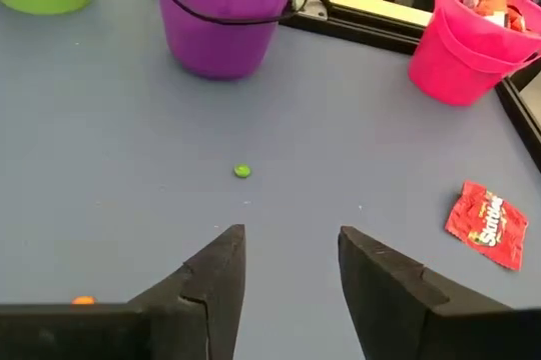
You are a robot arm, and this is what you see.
the red candy horizontal offset from tool tip (centimeters; count left as positive): -21
gripper advance to level with the red candy (centimeters): 19
